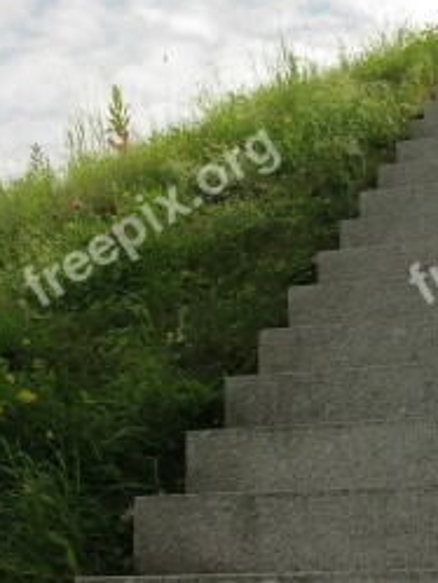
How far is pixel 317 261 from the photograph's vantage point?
5.21 metres

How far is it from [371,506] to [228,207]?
2681 millimetres

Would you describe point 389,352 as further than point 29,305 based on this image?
No

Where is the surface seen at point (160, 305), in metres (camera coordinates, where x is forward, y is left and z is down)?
(5.05, 0.23, 0.05)

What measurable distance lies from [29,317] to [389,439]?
1.89 metres

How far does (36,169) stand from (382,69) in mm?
2219

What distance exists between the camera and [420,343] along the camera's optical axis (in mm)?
4287

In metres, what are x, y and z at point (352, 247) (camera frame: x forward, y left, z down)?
(5.32, -0.54, -0.18)

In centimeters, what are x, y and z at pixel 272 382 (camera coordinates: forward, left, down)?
(421, -17, 29)

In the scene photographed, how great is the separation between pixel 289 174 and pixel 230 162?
0.38 metres

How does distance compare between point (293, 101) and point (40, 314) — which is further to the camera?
point (293, 101)

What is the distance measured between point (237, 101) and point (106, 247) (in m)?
2.30

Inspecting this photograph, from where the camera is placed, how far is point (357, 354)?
4369 mm

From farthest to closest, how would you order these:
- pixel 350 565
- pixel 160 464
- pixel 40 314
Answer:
pixel 40 314
pixel 160 464
pixel 350 565

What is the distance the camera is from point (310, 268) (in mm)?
5243

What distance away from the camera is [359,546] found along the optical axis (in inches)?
131

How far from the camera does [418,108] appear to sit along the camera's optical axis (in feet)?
22.8

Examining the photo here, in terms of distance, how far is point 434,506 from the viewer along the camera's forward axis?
3.29 metres

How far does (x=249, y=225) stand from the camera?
18.5ft

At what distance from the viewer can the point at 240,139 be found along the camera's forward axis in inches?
272

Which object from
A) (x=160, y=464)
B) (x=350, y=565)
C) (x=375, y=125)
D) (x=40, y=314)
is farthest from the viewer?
(x=375, y=125)

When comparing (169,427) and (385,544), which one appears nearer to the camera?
(385,544)

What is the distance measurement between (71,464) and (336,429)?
2.78 feet
